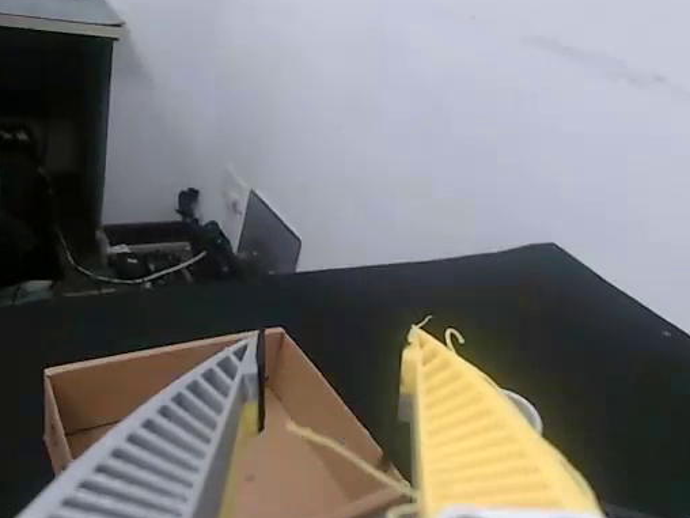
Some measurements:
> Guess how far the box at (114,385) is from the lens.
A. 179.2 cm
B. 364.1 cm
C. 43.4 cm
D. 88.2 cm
C
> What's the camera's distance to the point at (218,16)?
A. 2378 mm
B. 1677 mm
B
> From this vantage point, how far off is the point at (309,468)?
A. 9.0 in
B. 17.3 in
B
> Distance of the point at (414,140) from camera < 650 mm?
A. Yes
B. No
B
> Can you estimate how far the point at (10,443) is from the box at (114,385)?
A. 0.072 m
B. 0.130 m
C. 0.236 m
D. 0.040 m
A
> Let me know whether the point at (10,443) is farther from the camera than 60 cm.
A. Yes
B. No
B
